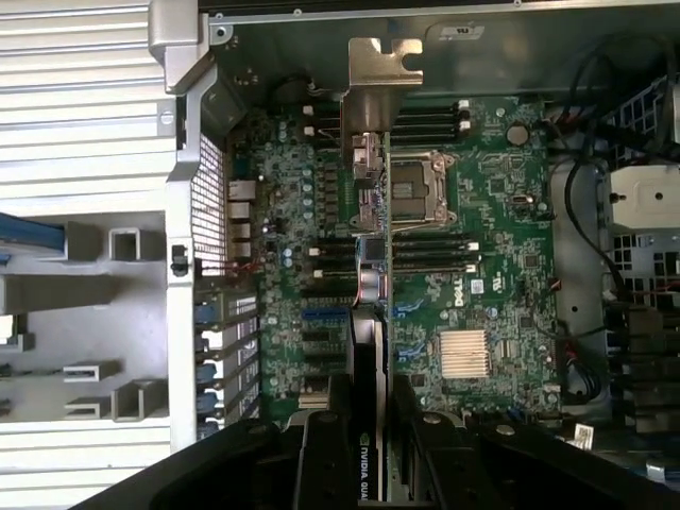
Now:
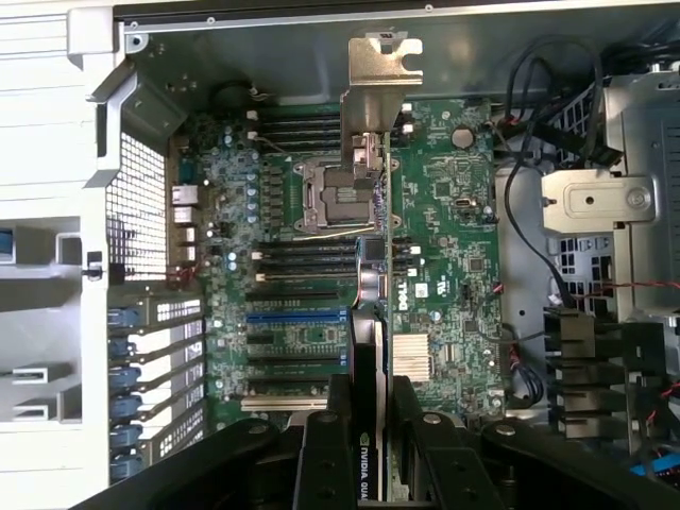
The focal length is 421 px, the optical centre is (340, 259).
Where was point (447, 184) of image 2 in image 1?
[502, 180]
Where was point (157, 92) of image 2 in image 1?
[228, 86]
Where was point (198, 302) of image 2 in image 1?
[254, 298]
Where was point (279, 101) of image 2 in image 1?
[333, 97]
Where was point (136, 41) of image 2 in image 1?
[220, 33]
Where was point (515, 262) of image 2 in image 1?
[570, 259]
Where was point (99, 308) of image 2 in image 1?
[185, 303]
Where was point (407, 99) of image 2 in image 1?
[462, 95]
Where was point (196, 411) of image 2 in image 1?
[254, 409]
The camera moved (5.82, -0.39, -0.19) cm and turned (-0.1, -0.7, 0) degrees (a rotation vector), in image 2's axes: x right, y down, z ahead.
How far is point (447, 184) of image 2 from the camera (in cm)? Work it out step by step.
Same point in image 1: (502, 180)
Lens distortion: small
Corrected for the turn = (502, 180) rotated by (0.1, 0.7, 0) degrees = (508, 179)
Shift in x = 508 - 447 = 61 px
Pixels from centre = 508 - 340 = 168 px
Depth = (focal length * move right - pixels from centre * move ahead) / shift = (421 * 5.82 - 168 * (-0.19)) / 61 = (2450.22 - (-31.92)) / 61 = 2482.14 / 61 = 40.7 cm
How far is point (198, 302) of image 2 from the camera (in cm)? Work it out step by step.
Same point in image 1: (254, 298)
Lens distortion: small
Corrected for the turn = (254, 298) rotated by (0.1, 0.7, 0) degrees = (259, 297)
Shift in x = 259 - 198 = 61 px
Pixels from centre = 259 - 340 = -81 px
Depth = (focal length * move right - pixels from centre * move ahead) / shift = (421 * 5.82 - (-81) * (-0.19)) / 61 = (2450.22 - 15.39) / 61 = 2434.83 / 61 = 39.9 cm
